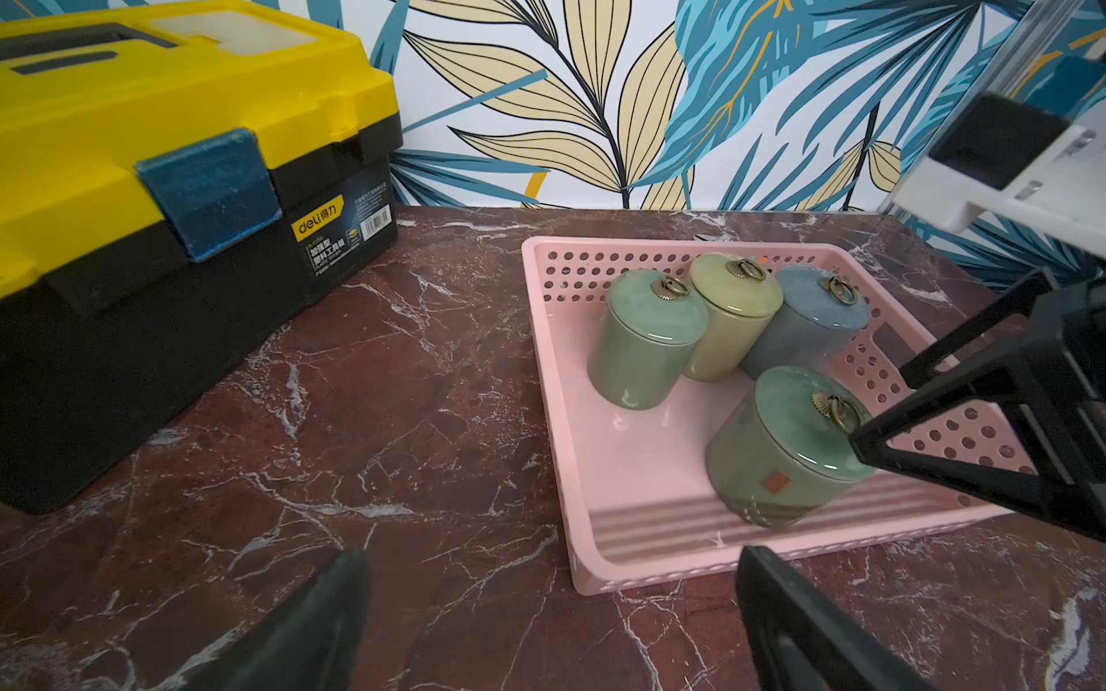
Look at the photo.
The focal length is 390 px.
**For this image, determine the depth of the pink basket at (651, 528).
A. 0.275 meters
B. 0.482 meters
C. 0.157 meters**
A. 0.275 meters

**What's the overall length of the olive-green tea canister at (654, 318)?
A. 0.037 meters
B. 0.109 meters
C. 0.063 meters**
B. 0.109 meters

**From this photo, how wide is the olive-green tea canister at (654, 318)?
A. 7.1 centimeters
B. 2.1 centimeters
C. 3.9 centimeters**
A. 7.1 centimeters

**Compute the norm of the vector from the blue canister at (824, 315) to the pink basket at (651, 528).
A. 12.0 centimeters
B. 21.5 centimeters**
B. 21.5 centimeters

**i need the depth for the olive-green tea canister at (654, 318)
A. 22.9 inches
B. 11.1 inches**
B. 11.1 inches

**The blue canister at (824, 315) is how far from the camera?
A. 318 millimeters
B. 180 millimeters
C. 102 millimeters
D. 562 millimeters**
A. 318 millimeters

